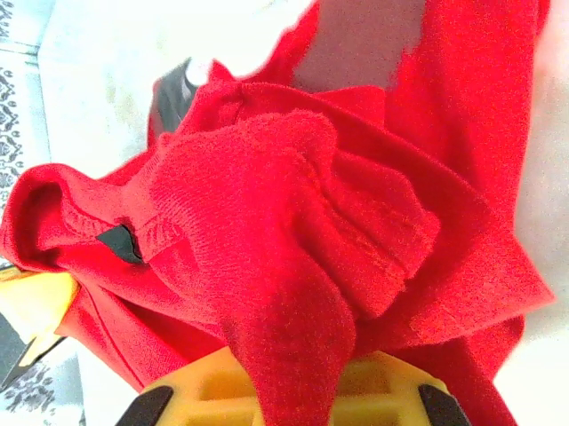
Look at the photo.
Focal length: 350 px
Query: Depth to the point at [535, 387], please. Answer in a sentence.
Result: I'd say 11.6 cm.
Query: Please tell me the depth of the point at [308, 377] as seen from the camera. Tell me briefly.
Result: Maybe 6.0 cm.
Query: Camera distance of the point at [79, 134]? Tell me briefly.
Result: Close to 48.6 cm.
Query: What's the distance from my viewpoint to the point at [507, 104]? Tell me briefly.
Result: Somewhere near 10.8 cm.
Query: how far apart the point at [507, 104] and the point at [308, 377]
Tell me briefly.
Result: Around 10.2 cm.
Query: If I'm looking through this camera, how far away is the point at [55, 405]? Answer in a sentence.
Result: I'd estimate 65.7 cm.
Query: distance from the point at [79, 134] to the point at [45, 398]? Tell me briefly.
Result: About 50.9 cm apart.
Query: how far away is the point at [113, 108] from the camera in this shot
Tell me briefly.
Result: About 38.0 cm from the camera.
